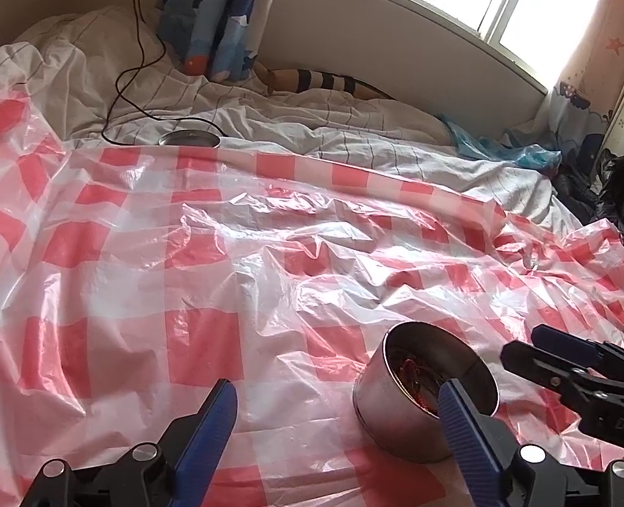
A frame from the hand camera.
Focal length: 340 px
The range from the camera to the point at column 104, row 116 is 51 cm.
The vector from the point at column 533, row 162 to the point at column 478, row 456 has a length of 121 cm.
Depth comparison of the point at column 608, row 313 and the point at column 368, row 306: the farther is the point at column 608, row 313.
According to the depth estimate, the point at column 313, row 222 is 40 cm from the camera.
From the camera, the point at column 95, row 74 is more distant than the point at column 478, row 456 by 40 cm.
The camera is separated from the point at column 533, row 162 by 97 cm.
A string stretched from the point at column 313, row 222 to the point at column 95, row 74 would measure 51 cm.
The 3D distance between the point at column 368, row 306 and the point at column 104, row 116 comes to 57 cm.
